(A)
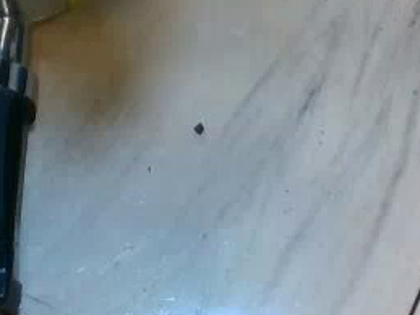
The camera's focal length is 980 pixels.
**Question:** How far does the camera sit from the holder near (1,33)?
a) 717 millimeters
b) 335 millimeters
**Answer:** b)

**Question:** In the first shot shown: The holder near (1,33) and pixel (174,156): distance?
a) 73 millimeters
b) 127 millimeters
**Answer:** a)

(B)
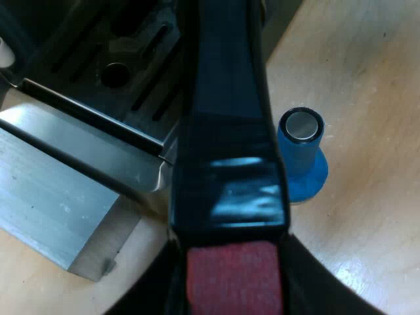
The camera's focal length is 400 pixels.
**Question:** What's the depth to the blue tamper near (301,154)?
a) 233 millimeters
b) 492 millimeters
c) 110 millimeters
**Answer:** a)

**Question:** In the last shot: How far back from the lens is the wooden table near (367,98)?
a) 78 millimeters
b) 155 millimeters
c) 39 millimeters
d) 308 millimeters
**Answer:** d)

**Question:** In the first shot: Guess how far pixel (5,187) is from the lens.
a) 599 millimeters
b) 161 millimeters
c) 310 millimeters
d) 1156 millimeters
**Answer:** c)

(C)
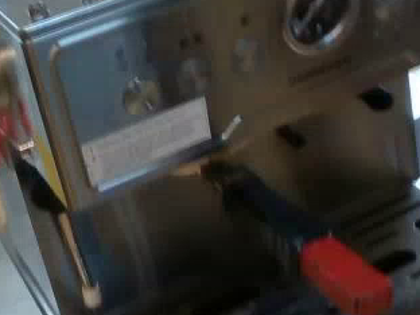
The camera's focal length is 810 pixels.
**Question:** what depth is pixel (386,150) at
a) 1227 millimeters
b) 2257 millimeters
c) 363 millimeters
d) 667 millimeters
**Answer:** d)

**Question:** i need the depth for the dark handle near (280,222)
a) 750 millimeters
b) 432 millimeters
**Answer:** b)

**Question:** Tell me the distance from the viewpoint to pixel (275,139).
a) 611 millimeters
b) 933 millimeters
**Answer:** a)

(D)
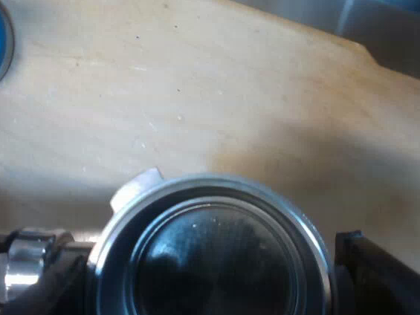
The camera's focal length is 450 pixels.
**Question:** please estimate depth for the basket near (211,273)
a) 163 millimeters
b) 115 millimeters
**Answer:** b)

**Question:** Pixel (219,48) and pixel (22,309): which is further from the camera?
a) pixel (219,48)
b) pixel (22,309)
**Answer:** a)

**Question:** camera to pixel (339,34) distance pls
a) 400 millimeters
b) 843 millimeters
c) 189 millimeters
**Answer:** c)

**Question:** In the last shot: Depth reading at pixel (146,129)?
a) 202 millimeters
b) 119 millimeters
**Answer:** a)

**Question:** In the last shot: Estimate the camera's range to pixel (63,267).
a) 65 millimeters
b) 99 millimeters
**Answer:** b)

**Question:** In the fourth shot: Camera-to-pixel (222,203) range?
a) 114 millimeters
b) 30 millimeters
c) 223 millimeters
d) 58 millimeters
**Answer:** a)

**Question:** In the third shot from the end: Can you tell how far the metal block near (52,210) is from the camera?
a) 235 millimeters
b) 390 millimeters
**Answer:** a)

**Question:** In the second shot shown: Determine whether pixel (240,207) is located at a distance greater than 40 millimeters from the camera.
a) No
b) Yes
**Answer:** b)

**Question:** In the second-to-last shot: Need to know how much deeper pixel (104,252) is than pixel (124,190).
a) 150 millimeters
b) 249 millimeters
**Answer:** a)

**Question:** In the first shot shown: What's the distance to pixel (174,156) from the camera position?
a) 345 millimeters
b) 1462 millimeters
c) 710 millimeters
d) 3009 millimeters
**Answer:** a)

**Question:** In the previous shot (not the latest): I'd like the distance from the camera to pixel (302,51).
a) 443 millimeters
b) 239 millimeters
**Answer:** a)

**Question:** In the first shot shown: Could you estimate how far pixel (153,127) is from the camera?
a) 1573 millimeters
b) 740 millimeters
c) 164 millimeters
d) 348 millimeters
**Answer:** d)

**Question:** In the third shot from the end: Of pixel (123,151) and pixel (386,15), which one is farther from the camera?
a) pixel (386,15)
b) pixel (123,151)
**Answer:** a)

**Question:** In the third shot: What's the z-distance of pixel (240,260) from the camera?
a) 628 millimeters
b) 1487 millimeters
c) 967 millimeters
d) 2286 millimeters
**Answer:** a)

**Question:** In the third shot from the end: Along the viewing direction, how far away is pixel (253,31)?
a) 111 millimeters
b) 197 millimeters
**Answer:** a)

